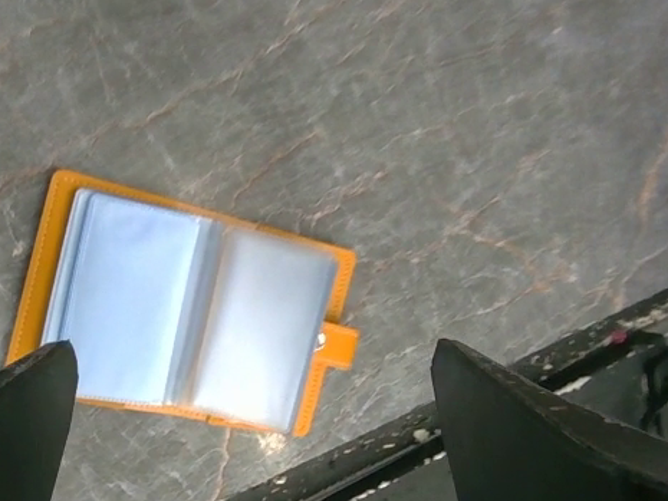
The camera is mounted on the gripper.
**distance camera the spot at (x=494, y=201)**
Roughly 39.1 cm from the viewpoint.

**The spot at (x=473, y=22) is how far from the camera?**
Roughly 37.2 cm.

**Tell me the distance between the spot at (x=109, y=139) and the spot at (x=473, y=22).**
The distance is about 21.8 cm.

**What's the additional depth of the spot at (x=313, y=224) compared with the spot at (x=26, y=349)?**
The spot at (x=313, y=224) sits 6.8 cm further back.

